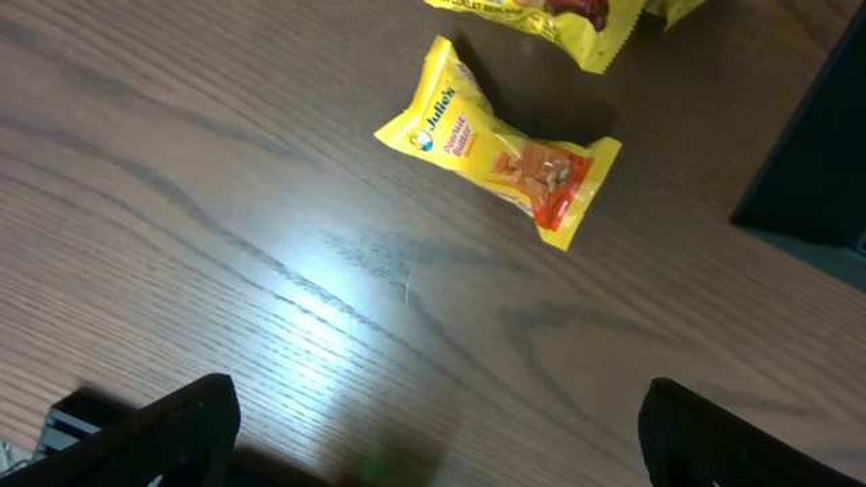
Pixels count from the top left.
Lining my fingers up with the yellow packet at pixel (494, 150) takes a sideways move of 1 in right.
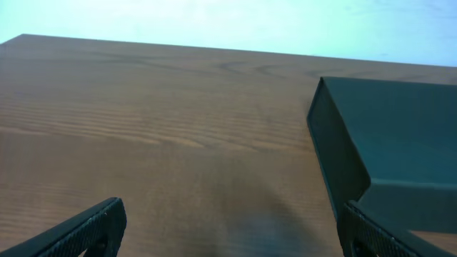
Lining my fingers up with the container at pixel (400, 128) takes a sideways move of 7 in right.
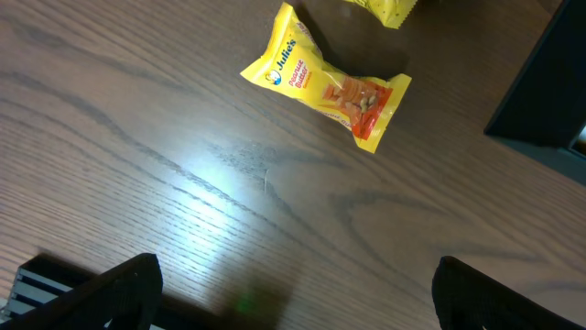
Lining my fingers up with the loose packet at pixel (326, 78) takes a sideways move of 1 in right.
